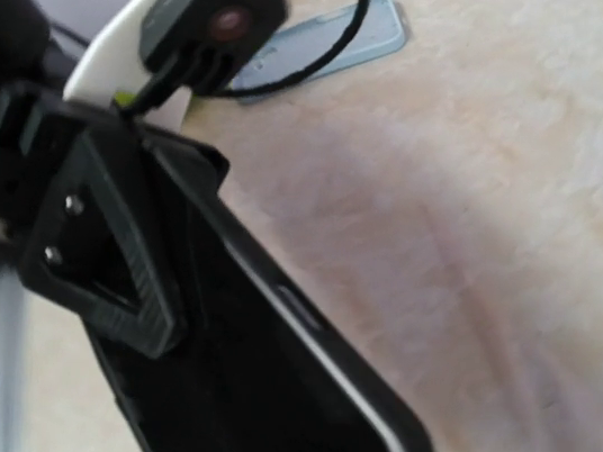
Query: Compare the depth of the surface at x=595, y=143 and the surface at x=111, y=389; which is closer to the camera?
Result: surface at x=111, y=389
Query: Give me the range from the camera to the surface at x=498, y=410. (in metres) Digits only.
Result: 0.254
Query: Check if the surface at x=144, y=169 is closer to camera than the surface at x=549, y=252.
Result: Yes.
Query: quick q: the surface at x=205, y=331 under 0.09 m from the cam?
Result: No.
